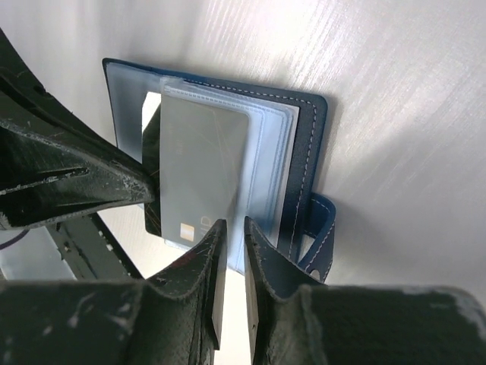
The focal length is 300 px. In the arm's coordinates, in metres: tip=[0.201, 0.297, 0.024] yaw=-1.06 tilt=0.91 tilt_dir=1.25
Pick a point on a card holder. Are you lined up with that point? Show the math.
Card holder: at (307, 213)
Where the gripper would land if it went straight down: (235, 225)
Error right in the picture ≈ 0.035 m
Error up in the picture ≈ 0.013 m
Picture right, in the arm's axes = (cos(yaw), sin(yaw)) = (cos(-1.06), sin(-1.06)) = (0.489, -0.872)
Picture up, in the arm's axes = (-sin(yaw), cos(yaw)) = (0.872, 0.489)
Move = error right × picture right + error up × picture up = 0.035 × (0.489, -0.872) + 0.013 × (0.872, 0.489) = (0.028, -0.024) m
New position = tip + move = (0.201, 0.297) + (0.028, -0.024) = (0.229, 0.273) m
Length of the move = √(0.028² + (-0.024)²) = 0.037 m
Lined up (within 0.02 m)? 0.037 ≥ 0.02, so no
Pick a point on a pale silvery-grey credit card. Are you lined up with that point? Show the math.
Pale silvery-grey credit card: at (203, 137)
Where the gripper would land if it went straight down: (235, 225)
Error right in the picture ≈ -0.015 m
Error up in the picture ≈ 0.044 m
Picture right, in the arm's axes = (cos(yaw), sin(yaw)) = (cos(-1.06), sin(-1.06)) = (0.489, -0.872)
Picture up, in the arm's axes = (-sin(yaw), cos(yaw)) = (0.872, 0.489)
Move = error right × picture right + error up × picture up = -0.015 × (0.489, -0.872) + 0.044 × (0.872, 0.489) = (0.031, 0.035) m
New position = tip + move = (0.201, 0.297) + (0.031, 0.035) = (0.232, 0.332) m
Length of the move = √(0.031² + 0.035²) = 0.047 m
Lined up (within 0.02 m)? 0.047 ≥ 0.02, so no
